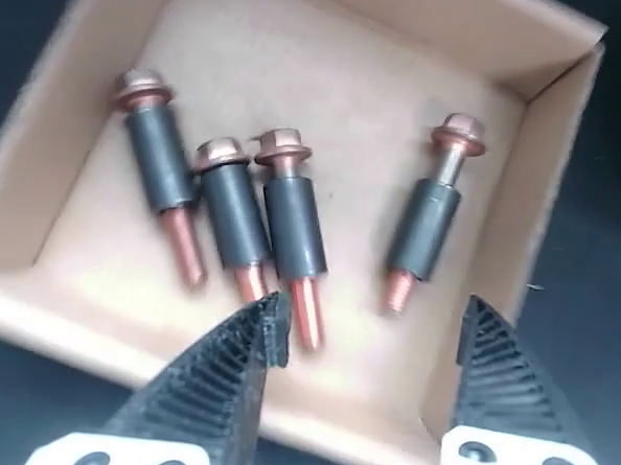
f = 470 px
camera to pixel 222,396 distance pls 0.092 m
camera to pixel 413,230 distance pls 0.182 m
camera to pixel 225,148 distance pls 0.179 m
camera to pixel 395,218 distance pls 0.194 m
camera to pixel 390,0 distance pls 0.186 m
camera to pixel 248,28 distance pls 0.199 m
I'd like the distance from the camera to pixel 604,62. 0.211 m
